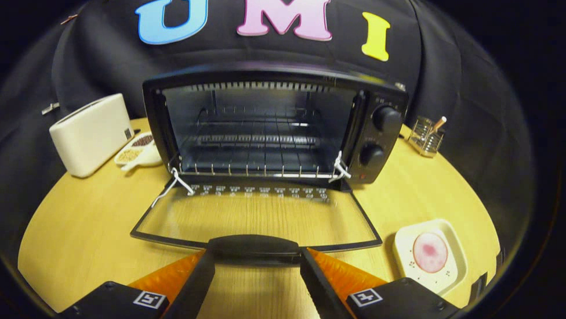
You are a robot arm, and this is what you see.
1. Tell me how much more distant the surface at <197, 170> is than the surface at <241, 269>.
Around 0.078 m deeper.
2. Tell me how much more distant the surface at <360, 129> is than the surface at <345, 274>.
Around 0.149 m deeper.
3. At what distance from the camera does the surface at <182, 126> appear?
It's about 0.272 m away.
